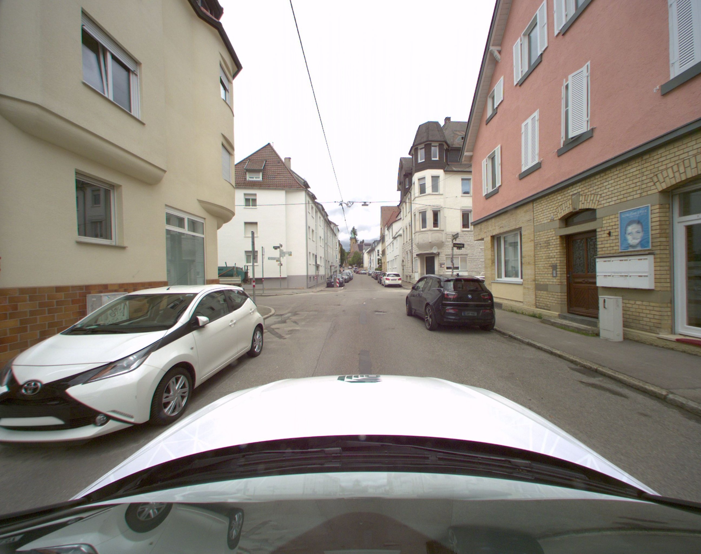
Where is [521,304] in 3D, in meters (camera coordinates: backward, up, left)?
(-9.43, -1.04, -5.98)

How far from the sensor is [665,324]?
5071 millimetres

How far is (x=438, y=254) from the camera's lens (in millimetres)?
24450

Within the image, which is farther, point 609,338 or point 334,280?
point 334,280

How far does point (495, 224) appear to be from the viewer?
11147 millimetres

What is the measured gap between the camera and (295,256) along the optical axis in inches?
1043

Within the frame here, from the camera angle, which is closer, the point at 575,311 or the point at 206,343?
the point at 206,343

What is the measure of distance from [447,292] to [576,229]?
12.5 feet

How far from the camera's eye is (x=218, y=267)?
10.4 meters

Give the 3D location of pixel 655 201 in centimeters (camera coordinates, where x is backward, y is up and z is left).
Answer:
(-510, 142, -584)

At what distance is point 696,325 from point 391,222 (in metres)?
49.3

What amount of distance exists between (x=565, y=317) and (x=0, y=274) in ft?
39.0

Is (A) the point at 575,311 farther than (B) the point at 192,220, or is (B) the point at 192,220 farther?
(B) the point at 192,220

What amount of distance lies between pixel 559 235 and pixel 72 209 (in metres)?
11.7

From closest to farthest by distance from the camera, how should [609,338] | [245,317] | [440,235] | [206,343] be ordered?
[206,343] → [245,317] → [609,338] → [440,235]

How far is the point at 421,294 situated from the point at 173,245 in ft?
26.7

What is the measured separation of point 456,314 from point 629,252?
3.76 m

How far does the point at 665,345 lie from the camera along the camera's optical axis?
4901 mm

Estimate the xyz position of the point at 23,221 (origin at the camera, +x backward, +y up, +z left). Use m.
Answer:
(-4.42, 0.89, 5.59)

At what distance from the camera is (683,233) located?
16.2ft

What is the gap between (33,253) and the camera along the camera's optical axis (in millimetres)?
4520

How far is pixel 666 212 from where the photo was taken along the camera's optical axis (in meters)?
5.06

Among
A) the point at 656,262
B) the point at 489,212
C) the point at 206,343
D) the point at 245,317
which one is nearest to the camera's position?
the point at 206,343
